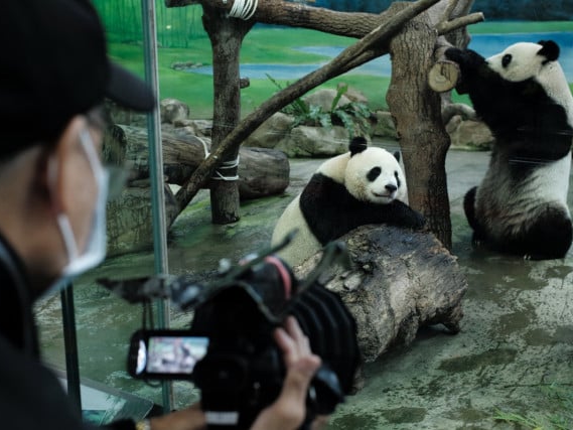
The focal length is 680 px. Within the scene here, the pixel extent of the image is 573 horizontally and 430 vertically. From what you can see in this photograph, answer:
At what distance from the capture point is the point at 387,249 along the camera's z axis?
129 inches

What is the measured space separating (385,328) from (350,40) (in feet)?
4.35

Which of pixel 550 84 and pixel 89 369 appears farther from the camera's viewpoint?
pixel 550 84

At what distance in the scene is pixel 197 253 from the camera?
10.8 feet

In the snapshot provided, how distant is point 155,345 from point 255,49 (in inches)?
93.4

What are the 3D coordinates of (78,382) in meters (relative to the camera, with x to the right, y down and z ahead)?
(-0.64, 0.51, 2.11)

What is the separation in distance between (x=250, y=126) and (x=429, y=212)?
1.01 meters

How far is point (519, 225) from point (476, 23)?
1.22 meters

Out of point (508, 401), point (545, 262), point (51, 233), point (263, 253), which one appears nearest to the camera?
point (51, 233)

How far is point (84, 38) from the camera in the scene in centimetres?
58

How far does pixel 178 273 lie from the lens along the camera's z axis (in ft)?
10.9

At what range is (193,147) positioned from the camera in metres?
3.29

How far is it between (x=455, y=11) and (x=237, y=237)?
148 cm

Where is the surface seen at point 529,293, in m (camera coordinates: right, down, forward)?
(1.28, 0.41, 3.59)

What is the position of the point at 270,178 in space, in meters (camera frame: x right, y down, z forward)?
(-0.08, -0.18, 3.32)

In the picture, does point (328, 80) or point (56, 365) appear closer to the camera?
point (56, 365)

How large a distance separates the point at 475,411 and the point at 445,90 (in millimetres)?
1493

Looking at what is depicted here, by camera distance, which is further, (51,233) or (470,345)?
(470,345)

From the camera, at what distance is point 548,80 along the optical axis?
3373 millimetres

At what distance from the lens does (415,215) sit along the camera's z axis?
3.39 m

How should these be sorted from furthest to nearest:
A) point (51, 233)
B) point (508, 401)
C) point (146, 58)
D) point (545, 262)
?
point (545, 262) > point (508, 401) > point (146, 58) > point (51, 233)

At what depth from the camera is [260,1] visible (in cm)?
311

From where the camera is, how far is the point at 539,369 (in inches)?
126
